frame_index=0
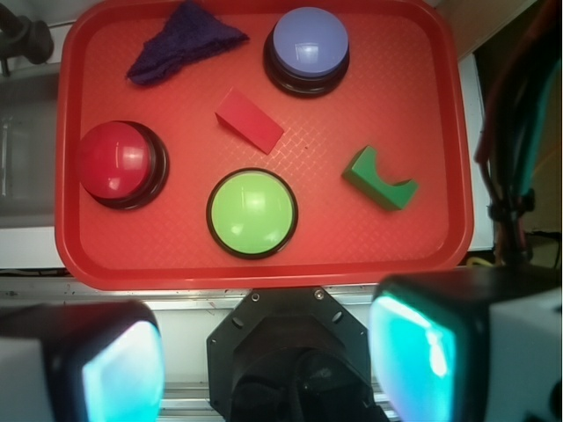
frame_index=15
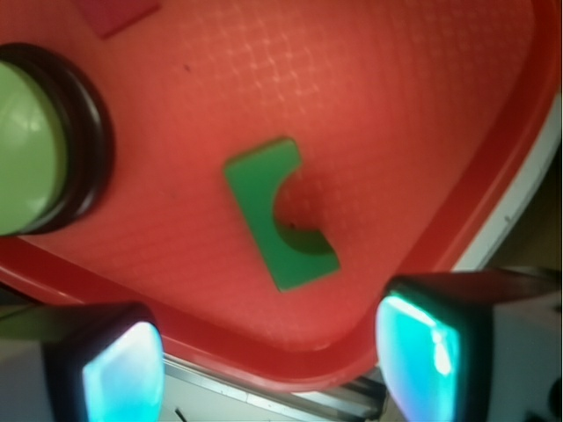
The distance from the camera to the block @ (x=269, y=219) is 116 mm.
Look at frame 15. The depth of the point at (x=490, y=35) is 134 mm.
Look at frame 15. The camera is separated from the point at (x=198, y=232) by 148 mm.
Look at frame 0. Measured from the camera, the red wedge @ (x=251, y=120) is 274 mm away.
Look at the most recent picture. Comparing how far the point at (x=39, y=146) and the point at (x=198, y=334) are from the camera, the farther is the point at (x=198, y=334).
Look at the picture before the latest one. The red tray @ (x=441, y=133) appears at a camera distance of 298 mm.
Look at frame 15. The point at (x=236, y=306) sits 164 mm from the camera.
